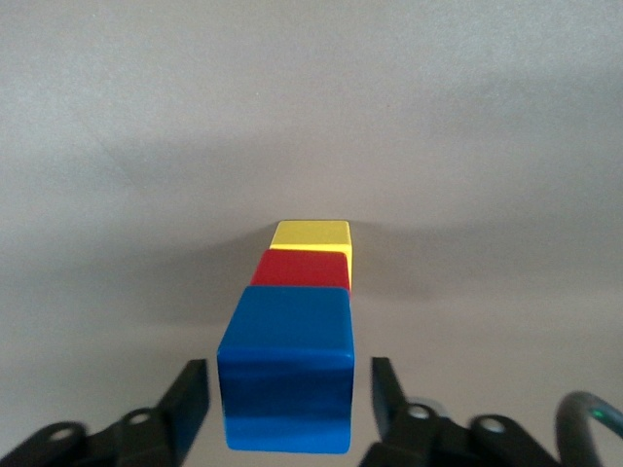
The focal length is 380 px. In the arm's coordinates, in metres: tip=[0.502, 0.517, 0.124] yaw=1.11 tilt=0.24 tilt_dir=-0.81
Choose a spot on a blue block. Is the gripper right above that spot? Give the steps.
Blue block: pixel (286, 349)
Spot straight below the gripper: (289, 372)
Offset right in the image ~ 0.003 m
Offset up in the image ~ 0.027 m
Image right, in the arm's axes = (cos(yaw), sin(yaw)) = (cos(1.11), sin(1.11)) = (0.445, 0.896)
Image up, in the arm's axes = (-sin(yaw), cos(yaw)) = (-0.896, 0.445)
Move = offset right * image right + offset up * image up = 0.003 * (0.445, 0.896) + 0.027 * (-0.896, 0.445) = (-0.023, 0.015) m
Goal = tip + move = (0.502, 0.517) + (-0.023, 0.015) = (0.479, 0.532) m
Length of the move = sqrt((-0.023)**2 + 0.015**2) = 0.027 m
Lined up (within 0.02 m)? 0.027 >= 0.02, so no
